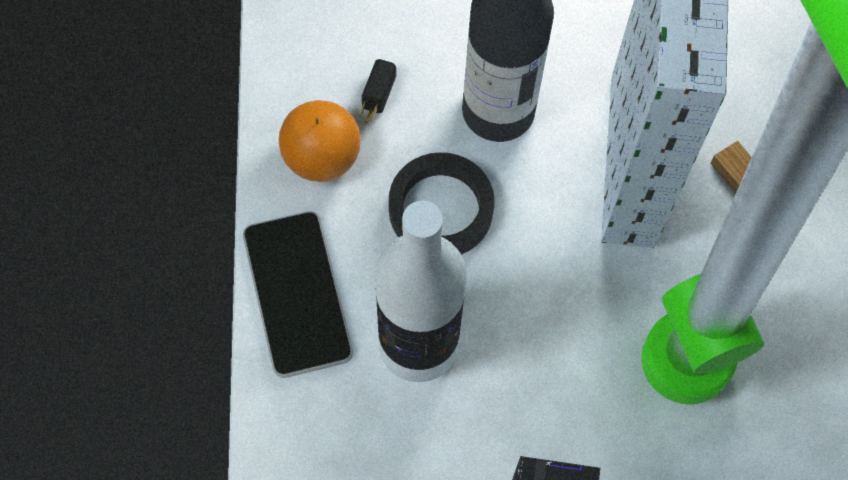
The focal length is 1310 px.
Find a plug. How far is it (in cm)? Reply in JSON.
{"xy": [378, 88], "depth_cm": 132.7}
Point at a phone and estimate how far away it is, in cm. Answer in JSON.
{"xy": [297, 294], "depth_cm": 126.4}
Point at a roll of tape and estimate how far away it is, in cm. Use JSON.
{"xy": [450, 169], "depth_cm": 130.8}
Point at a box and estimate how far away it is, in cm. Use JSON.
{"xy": [660, 111], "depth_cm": 104.2}
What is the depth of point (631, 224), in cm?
124.8
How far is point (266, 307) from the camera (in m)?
1.258
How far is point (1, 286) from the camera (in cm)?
220.2
